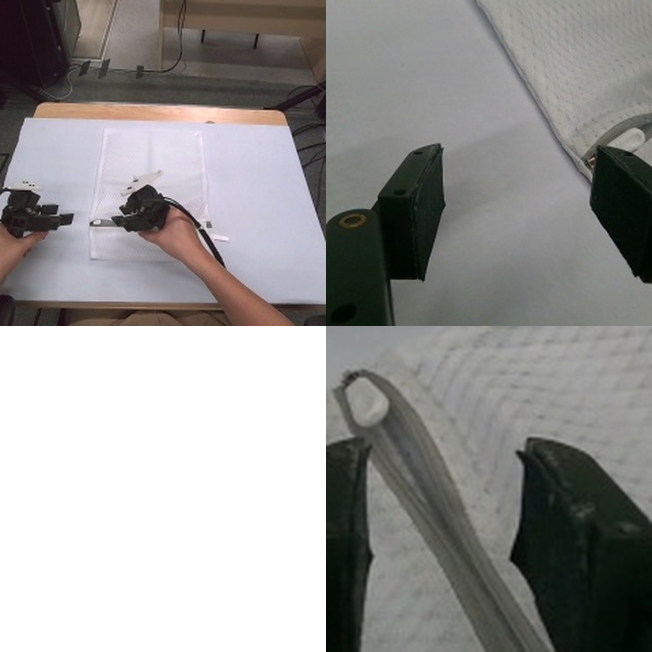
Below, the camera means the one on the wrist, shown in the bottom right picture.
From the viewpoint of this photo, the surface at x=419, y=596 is 15.1 cm away.
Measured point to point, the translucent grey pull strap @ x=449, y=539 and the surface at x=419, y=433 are 3.3 cm apart.
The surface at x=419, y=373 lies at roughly 17.9 cm from the camera.
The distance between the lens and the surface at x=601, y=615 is 7.9 cm.
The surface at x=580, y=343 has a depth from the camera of 17.9 cm.
